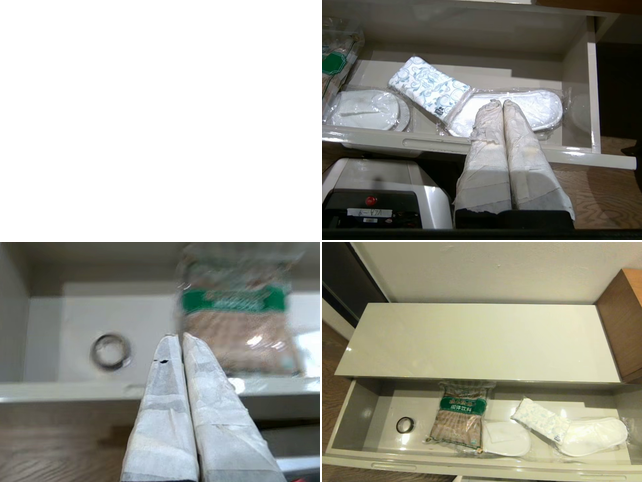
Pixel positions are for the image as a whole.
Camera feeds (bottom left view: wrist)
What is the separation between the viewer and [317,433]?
694 mm

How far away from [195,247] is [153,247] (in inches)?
2.89

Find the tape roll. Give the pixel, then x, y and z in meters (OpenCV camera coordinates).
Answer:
(109, 351), at (-0.090, -0.020, 0.562)

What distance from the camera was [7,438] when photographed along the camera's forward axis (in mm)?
877

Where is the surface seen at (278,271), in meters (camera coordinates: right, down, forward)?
(0.221, -0.170, 0.602)

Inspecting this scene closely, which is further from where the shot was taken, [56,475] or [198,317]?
[56,475]

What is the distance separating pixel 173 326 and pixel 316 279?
12.25 inches

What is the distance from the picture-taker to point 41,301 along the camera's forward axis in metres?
0.59

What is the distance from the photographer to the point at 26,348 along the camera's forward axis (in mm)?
562

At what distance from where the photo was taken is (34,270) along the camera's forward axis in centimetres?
60.1

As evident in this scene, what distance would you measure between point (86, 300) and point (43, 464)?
0.51 m

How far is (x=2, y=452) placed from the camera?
86.4 cm

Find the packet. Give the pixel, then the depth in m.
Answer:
(237,327), 0.534 m

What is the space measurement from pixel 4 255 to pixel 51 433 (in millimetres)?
556

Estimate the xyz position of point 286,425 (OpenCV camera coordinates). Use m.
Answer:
(0.271, 0.137, 0.696)

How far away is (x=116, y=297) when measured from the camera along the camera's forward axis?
23.89 inches

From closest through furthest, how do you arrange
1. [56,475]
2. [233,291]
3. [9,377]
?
[9,377] < [233,291] < [56,475]

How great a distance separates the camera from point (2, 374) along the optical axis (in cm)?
45.5

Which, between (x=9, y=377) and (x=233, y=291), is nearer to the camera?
(x=9, y=377)
